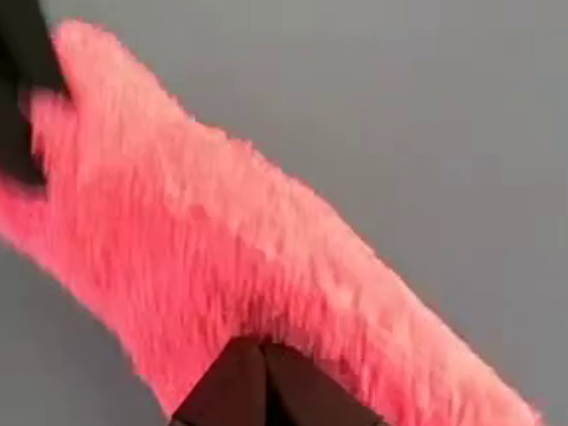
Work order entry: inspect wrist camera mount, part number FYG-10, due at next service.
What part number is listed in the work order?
FYG-10
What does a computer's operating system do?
It manages the computer's hardware and lets other programs run on it.
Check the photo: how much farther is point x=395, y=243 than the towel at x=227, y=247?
Approx. 9.4 cm
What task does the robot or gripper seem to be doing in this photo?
It seems to be handling a soft, fuzzy piece of material over a grey surface.
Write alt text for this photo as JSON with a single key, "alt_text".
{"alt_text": "Close-up of a fluffy pinkish-red item against a plain grey background, with dark gripper parts at the edges."}
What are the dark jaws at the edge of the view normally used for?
Gripping and holding objects
